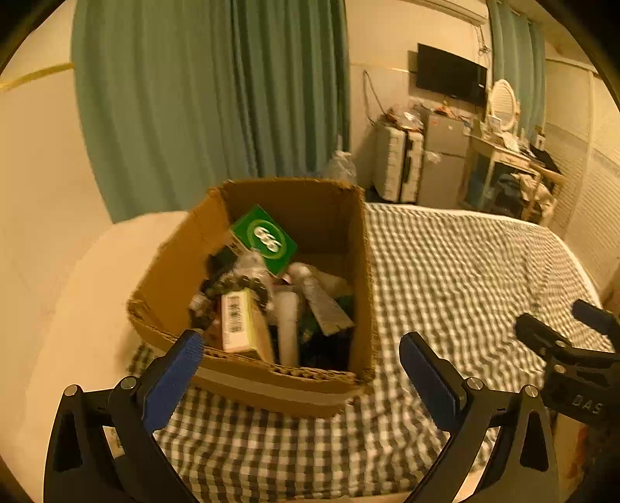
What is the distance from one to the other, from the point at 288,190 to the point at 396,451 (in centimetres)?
37.7

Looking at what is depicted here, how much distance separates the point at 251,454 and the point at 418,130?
1888mm

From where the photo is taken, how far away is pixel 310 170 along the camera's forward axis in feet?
6.88

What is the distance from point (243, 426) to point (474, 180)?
240.1cm

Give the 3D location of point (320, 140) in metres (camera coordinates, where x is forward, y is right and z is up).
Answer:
(1.901, 0.172, 1.091)

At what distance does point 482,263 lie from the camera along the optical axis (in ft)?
1.30

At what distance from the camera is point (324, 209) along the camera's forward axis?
36.4 centimetres

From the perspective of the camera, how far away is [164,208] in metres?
0.92

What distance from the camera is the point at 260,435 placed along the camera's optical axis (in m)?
0.20

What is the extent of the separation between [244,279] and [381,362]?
0.651 feet

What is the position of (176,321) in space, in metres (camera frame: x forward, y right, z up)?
(0.247, -0.144, -0.066)

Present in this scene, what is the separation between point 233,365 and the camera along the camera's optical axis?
147mm

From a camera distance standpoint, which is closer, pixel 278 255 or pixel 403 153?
pixel 278 255

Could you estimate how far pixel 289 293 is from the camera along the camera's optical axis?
0.27 m

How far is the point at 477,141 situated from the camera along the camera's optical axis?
143.2 cm

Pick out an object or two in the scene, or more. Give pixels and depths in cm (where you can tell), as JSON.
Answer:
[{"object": "barcode", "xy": [234, 313], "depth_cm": 18.7}, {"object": "open cardboard box", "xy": [348, 240]}, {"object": "checked cloth", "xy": [445, 271], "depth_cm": 39.0}, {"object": "dark bead bracelet", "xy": [232, 288]}]

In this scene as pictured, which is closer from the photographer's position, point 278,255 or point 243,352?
point 243,352

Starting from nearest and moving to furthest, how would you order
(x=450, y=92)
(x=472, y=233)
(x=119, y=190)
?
(x=472, y=233), (x=119, y=190), (x=450, y=92)
